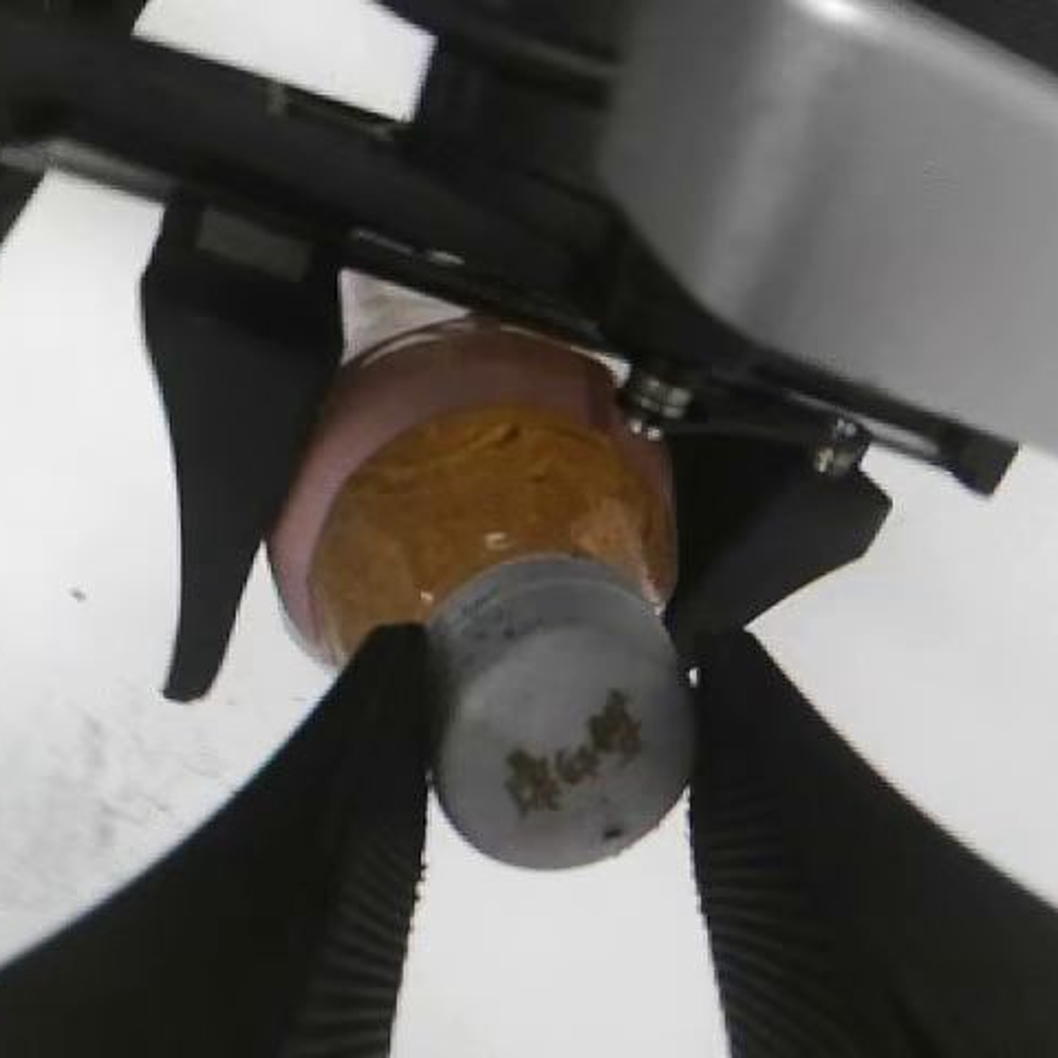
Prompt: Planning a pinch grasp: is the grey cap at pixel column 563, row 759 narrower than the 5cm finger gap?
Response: yes

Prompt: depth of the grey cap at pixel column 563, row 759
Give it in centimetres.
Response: 11

